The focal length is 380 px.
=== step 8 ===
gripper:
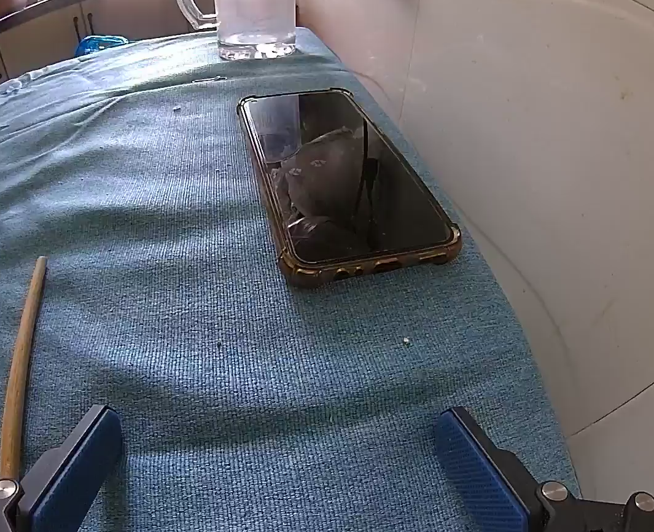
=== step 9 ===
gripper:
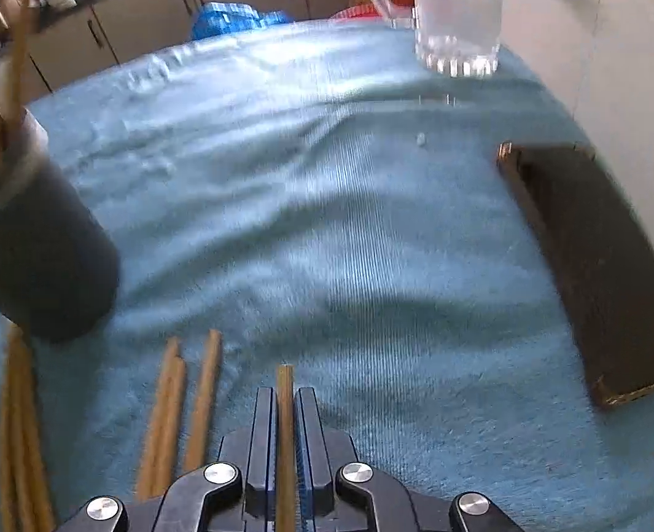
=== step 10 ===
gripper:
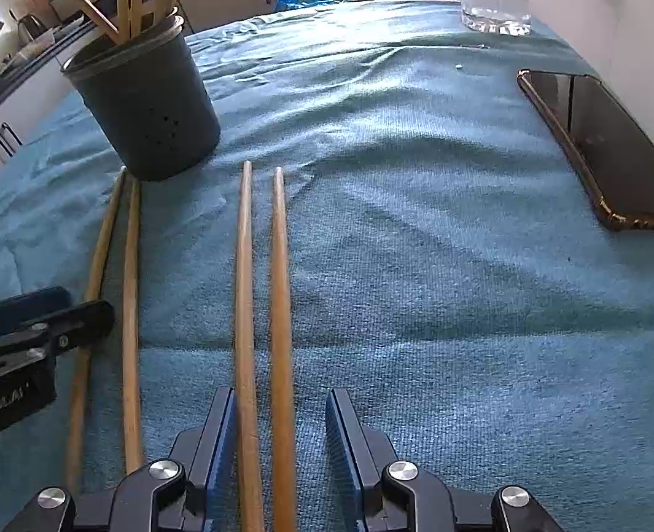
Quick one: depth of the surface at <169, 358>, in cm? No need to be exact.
Approx. 15 centimetres
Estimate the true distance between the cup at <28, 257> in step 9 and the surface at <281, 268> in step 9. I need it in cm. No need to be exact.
Approx. 12 centimetres
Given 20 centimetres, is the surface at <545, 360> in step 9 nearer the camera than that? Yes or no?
Yes
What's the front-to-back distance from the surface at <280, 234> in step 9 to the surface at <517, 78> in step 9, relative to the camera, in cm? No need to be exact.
Approx. 9 centimetres
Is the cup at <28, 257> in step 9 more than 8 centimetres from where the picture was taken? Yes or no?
Yes
